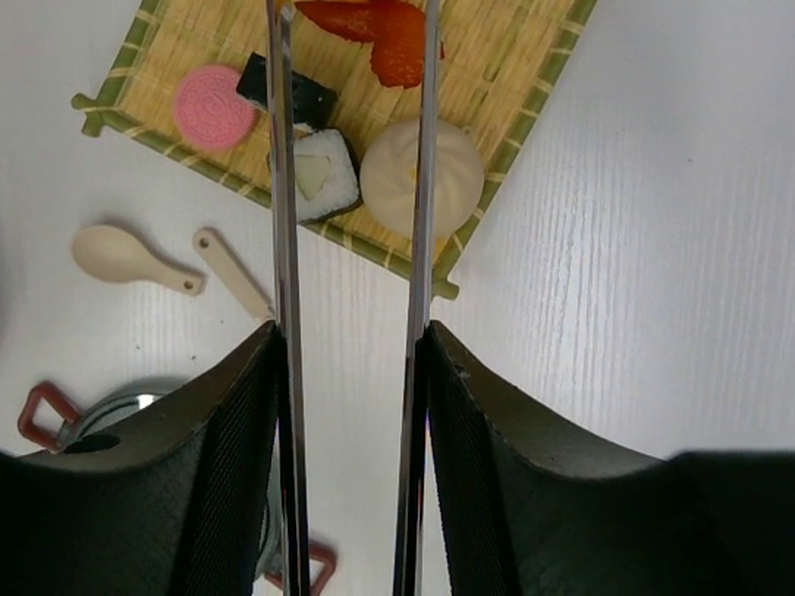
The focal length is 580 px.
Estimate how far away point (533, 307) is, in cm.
30.8
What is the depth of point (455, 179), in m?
0.263
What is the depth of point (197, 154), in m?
0.310
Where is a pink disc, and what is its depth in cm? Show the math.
Location: (213, 118)
Endpoints: (194, 71), (229, 147)
Size in the image = sqrt((229 - 194)^2 + (147 - 71)^2) = 84 px
Actual size ≈ 4.4 cm
Depth = focal length * actual size / size in the image = 580 * 4.4 / 84 = 30.4 cm
